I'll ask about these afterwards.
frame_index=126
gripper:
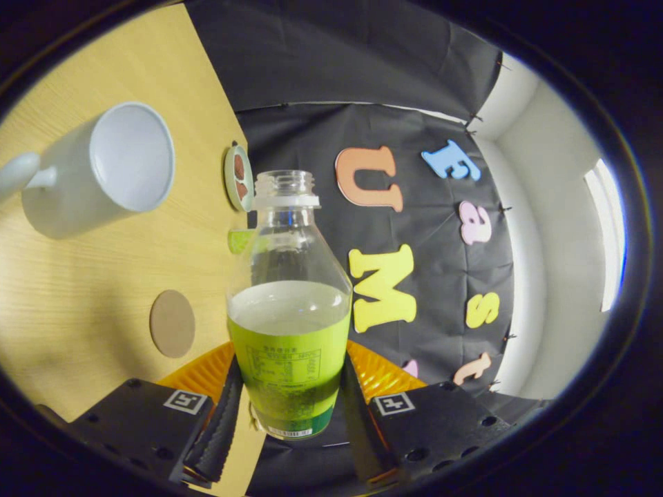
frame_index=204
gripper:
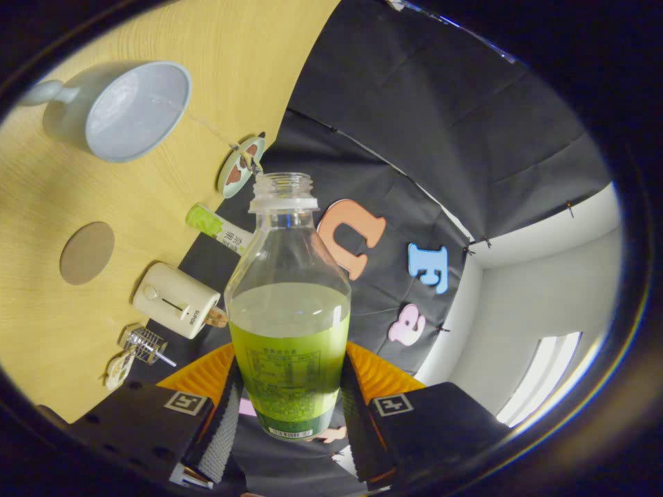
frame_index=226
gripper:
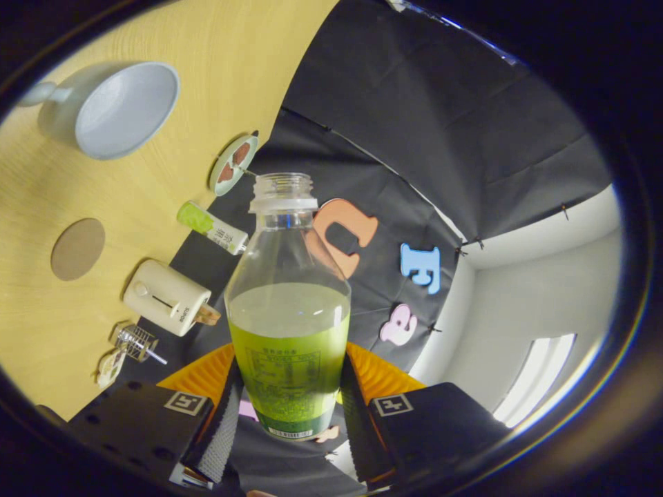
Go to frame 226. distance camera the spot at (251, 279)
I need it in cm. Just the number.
9.7
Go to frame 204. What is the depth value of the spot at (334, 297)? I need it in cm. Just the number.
9.8
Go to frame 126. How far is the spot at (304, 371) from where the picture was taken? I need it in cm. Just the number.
9.0
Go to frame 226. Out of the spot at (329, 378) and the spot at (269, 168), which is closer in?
spot at (329, 378)
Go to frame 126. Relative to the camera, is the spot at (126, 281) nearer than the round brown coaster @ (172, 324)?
yes
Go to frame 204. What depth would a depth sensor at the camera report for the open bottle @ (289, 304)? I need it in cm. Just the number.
8.9
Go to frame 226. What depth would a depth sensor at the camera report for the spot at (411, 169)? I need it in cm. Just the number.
102.7
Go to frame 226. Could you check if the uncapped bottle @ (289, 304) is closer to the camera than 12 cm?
yes
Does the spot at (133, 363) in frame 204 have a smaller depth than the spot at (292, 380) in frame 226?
no
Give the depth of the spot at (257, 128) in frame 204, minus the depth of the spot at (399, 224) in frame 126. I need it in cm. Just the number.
-26.9
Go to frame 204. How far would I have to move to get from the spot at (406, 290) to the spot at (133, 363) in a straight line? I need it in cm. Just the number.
130.5
